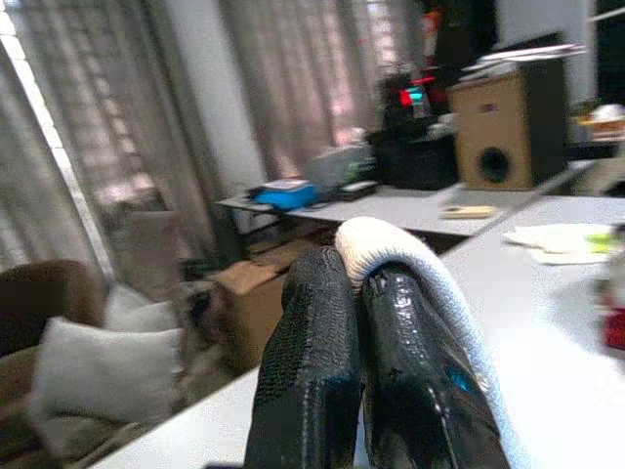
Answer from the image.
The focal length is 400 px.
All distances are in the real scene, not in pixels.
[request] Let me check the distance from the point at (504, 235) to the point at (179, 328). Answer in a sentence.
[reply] I get 0.87 m.
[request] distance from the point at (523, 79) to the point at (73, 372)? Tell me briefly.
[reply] ~1.33 m
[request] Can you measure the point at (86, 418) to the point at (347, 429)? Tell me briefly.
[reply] 1.21 m
